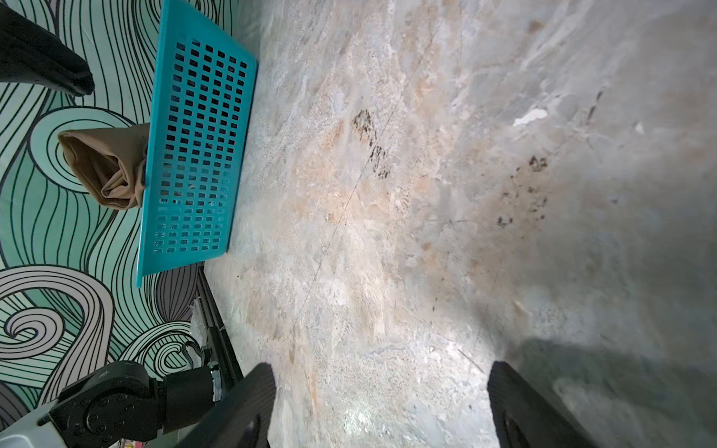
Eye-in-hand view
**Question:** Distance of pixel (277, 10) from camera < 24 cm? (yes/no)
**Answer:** No

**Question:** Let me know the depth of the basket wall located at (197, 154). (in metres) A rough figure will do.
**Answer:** 0.36 m

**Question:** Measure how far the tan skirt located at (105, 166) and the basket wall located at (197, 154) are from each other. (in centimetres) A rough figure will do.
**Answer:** 10 cm

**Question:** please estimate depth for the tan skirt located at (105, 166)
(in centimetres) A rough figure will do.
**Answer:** 34 cm

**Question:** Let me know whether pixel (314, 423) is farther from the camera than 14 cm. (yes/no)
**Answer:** Yes

